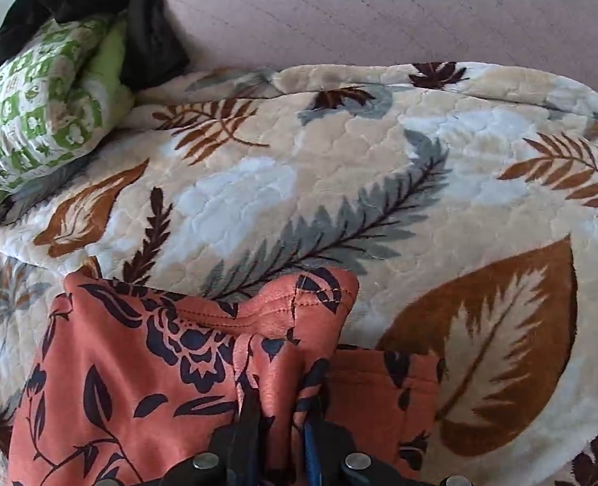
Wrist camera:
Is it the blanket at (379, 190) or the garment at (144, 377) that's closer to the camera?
The garment.
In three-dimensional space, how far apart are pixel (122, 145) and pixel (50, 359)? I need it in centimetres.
About 30.8 cm.
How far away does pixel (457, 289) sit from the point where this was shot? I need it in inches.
About 7.4 in.
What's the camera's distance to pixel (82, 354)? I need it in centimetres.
About 14.0 cm.
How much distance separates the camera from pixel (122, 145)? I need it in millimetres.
About 366 mm.
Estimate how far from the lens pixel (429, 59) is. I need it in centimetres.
About 28.2 cm.
